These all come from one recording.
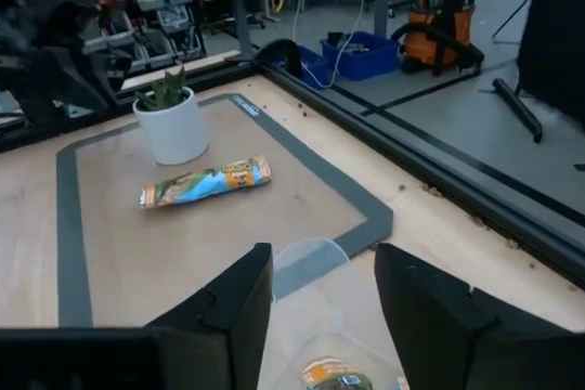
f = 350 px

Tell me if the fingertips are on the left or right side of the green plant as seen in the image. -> right
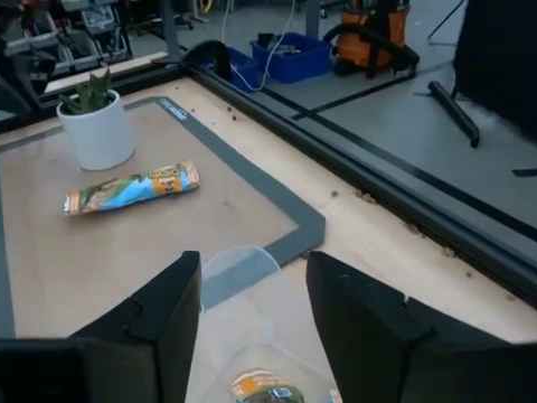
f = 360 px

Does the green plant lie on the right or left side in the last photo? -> left
